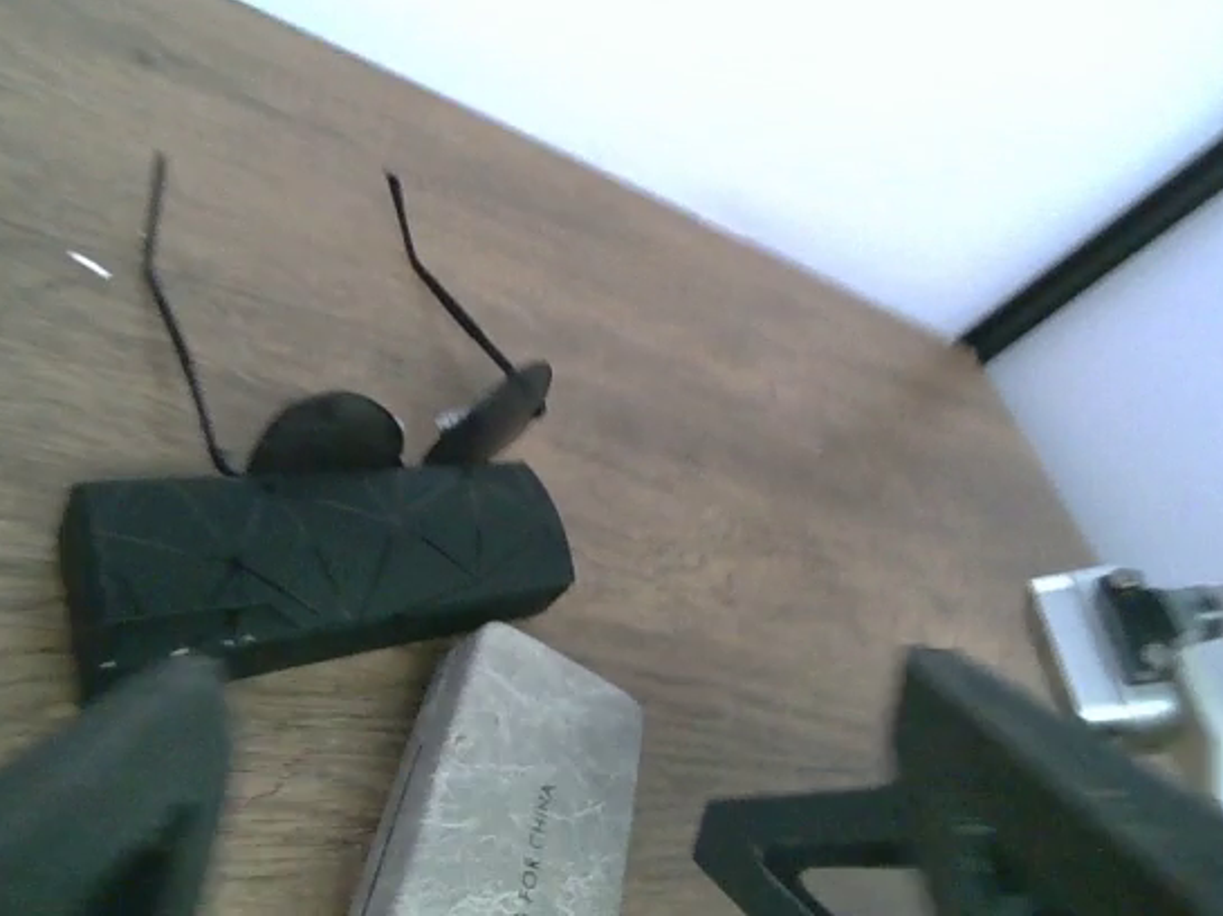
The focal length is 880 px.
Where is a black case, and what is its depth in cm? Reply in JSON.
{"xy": [256, 573], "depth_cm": 24.6}
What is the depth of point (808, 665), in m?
0.414
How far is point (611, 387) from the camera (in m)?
0.464
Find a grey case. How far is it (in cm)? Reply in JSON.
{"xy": [510, 802], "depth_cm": 24.7}
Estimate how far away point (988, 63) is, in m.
0.629
